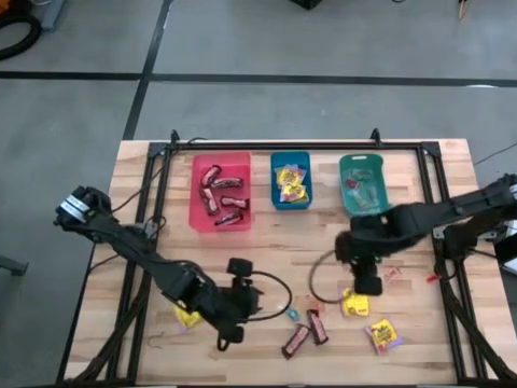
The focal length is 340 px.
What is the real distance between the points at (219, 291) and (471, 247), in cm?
64.2
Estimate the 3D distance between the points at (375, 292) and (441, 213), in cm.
22.4
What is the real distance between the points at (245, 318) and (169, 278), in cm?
22.3
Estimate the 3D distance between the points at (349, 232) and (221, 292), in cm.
31.5
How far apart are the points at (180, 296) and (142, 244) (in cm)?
12.7
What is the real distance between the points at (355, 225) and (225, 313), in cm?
35.1
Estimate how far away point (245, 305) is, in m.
0.74
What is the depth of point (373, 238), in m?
0.65
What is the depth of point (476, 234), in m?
0.82
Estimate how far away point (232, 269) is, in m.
0.83
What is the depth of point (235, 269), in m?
0.82
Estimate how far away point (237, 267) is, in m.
0.81
